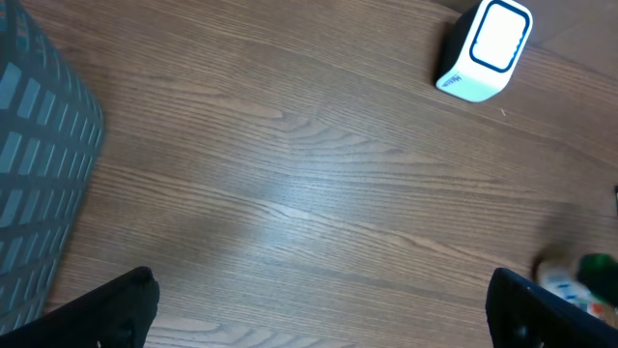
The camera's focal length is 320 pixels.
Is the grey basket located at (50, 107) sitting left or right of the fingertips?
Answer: Left
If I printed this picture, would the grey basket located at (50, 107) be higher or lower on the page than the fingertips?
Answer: Higher
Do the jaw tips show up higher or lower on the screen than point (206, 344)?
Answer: Higher
